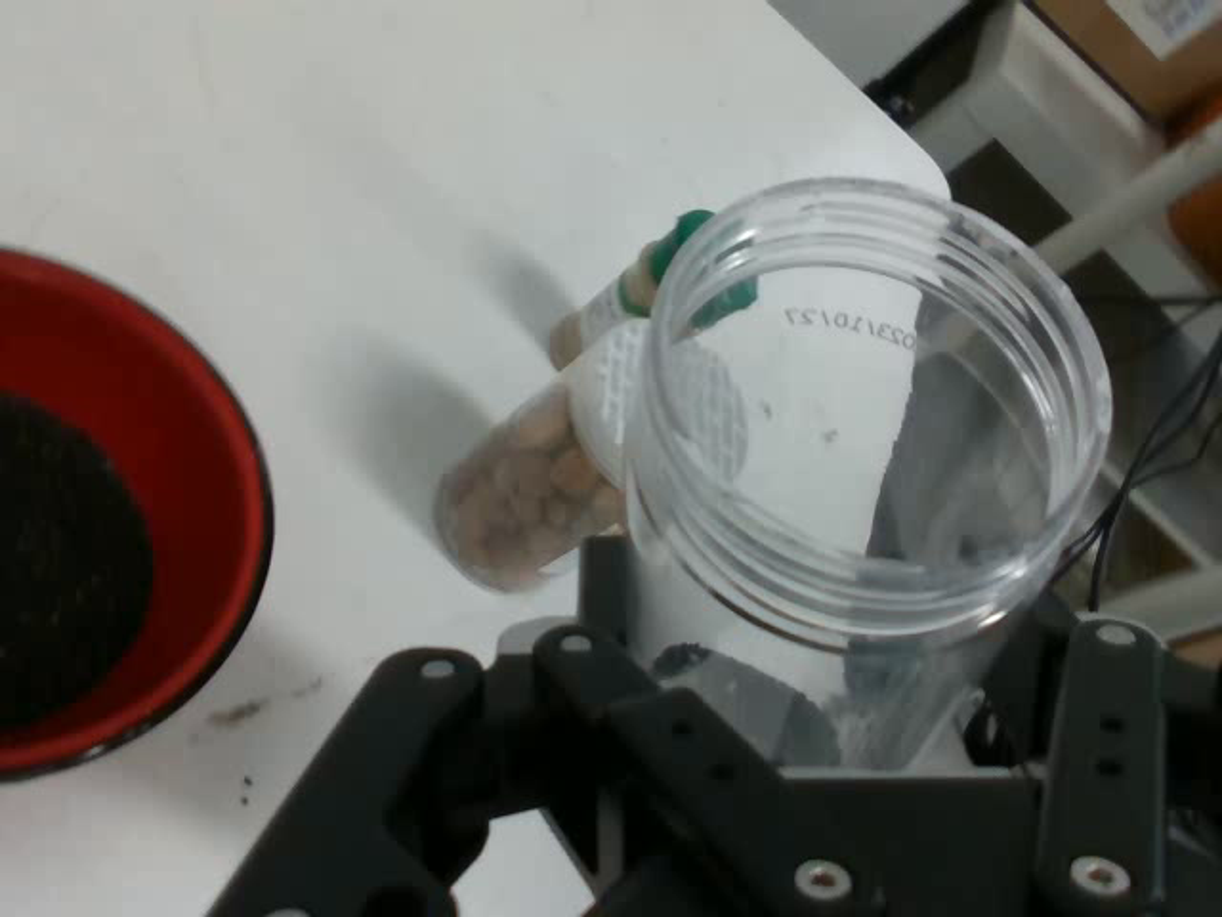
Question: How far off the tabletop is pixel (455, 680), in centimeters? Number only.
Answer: 26.8

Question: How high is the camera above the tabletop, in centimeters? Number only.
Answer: 38.9

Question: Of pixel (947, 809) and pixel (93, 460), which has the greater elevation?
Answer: pixel (947, 809)

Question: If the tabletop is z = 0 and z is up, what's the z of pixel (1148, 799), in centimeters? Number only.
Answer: 32.5

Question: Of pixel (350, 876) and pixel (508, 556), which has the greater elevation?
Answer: pixel (350, 876)

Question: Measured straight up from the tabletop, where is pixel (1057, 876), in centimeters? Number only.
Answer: 32.5

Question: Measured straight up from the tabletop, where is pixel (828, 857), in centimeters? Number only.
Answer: 31.6

